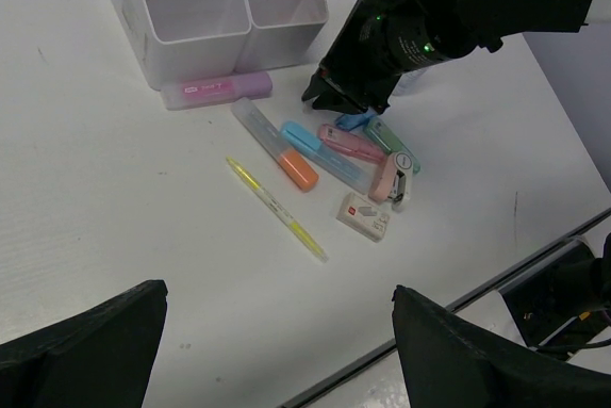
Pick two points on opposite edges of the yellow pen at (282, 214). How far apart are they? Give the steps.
Physical size: about 14.3 cm
Endpoints: (228, 158), (326, 260)
Size in pixels = sqrt((326 - 228)^2 + (260 - 158)^2) = 141 px
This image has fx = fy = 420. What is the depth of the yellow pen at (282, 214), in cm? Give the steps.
Depth = focal length * physical size / size in pixels = 420 * 14.3 / 141 = 42.6 cm
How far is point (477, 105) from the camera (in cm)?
60.1
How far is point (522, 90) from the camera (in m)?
0.655
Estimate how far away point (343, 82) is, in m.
0.393
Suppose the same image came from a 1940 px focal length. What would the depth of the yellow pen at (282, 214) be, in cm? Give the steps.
Depth = focal length * physical size / size in pixels = 1940 * 14.3 / 141 = 196.8 cm
